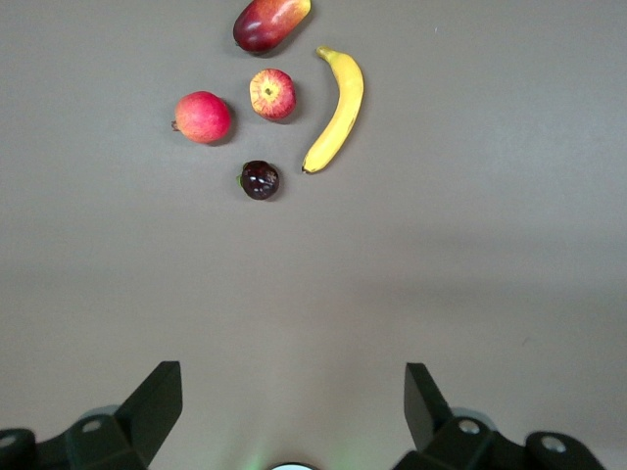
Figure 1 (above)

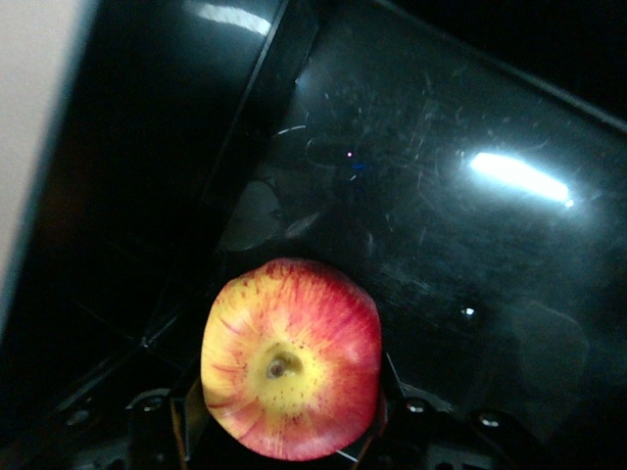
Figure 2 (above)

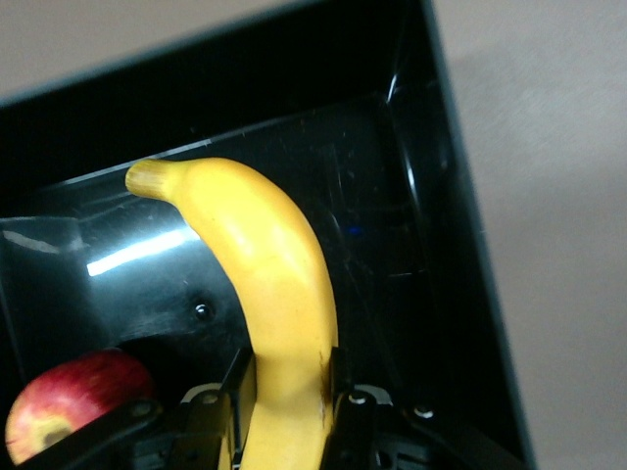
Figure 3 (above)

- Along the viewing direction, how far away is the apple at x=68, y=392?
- I'd estimate 20.1cm.
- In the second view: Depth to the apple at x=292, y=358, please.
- I'd estimate 12.9cm.
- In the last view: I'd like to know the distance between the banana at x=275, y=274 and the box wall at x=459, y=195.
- Roughly 8.5cm.
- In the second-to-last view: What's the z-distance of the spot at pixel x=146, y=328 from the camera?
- That's 21.6cm.
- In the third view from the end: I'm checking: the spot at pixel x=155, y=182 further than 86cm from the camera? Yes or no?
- No.
